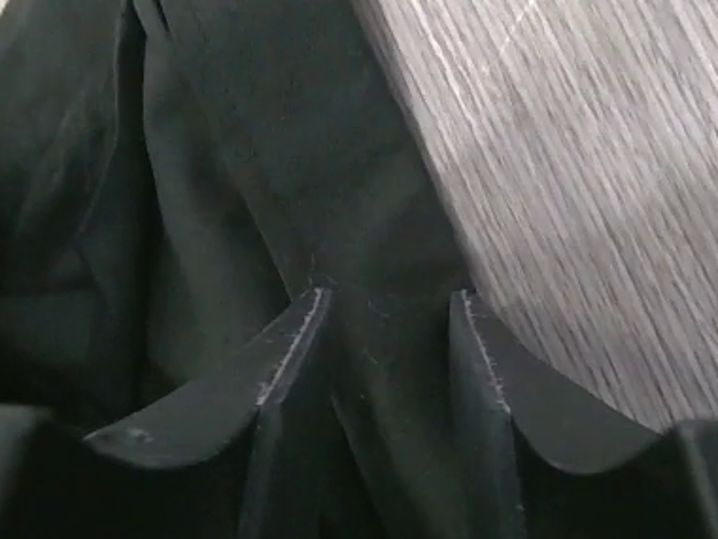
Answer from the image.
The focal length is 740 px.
(1) Is point [382, 101] in front of point [622, 165], as seen from the camera? Answer yes or no.
Solution: no
(2) What is the depth value of point [615, 61]?
Solution: 12.9 centimetres
(3) depth of point [227, 218]
Solution: 17.3 centimetres
(4) Estimate the distance that separates point [382, 101] and point [569, 220].
Solution: 4.7 centimetres
(5) So how far away from us is point [715, 165] in this picture?
Solution: 12.2 centimetres
(6) what is distance between point [715, 165] and point [615, 61]
Solution: 2.6 centimetres
